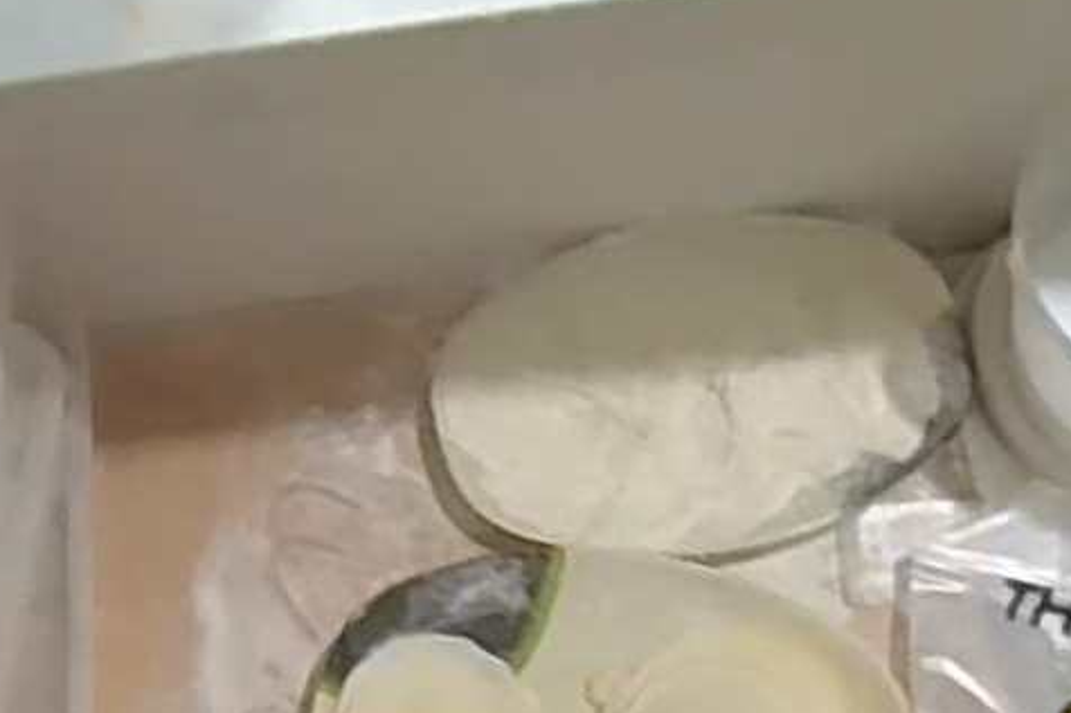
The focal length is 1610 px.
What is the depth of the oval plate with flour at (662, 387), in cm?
61.4
